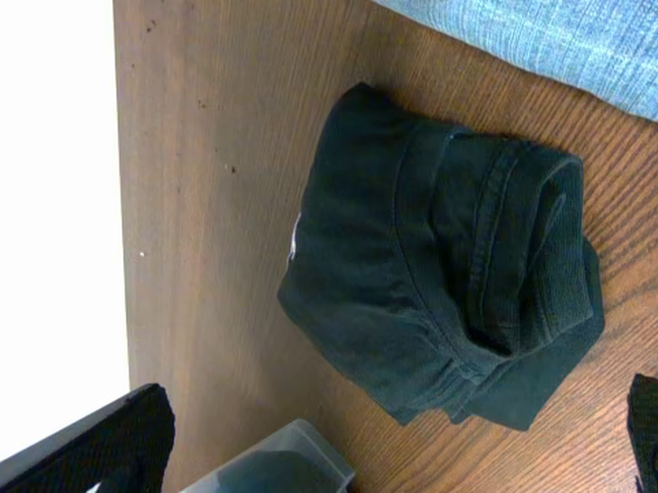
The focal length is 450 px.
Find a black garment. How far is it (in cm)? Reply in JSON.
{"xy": [439, 289], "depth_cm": 18.9}
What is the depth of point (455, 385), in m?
0.209
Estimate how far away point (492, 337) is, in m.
0.177
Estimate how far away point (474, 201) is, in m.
0.174
